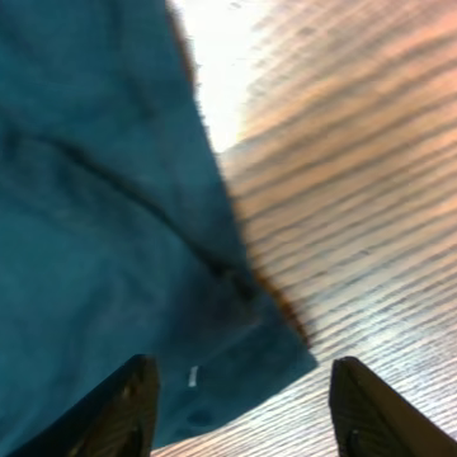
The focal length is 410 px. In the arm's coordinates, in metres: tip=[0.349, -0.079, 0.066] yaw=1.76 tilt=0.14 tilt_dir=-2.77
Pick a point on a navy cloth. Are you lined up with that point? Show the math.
Navy cloth: at (45, 255)
Where the gripper would land: (248, 264)
Gap right in the picture ~ -0.082 m
Gap up in the picture ~ 0.001 m
Picture right, in the arm's axes = (cos(yaw), sin(yaw)) = (cos(1.76), sin(1.76)) = (-0.188, 0.982)
Picture up, in the arm's axes = (-sin(yaw), cos(yaw)) = (-0.982, -0.188)
Move = gap right * picture right + gap up * picture up = -0.082 * (-0.188, 0.982) + 0.001 * (-0.982, -0.188) = (0.014, -0.081) m
New position = tip + move = (0.349, -0.079) + (0.014, -0.081) = (0.363, -0.160) m
Distance to move = sqrt(0.014**2 + (-0.081)**2) = 0.082 m
Lined up (within 0.02 m)? 0.082 >= 0.02, so no
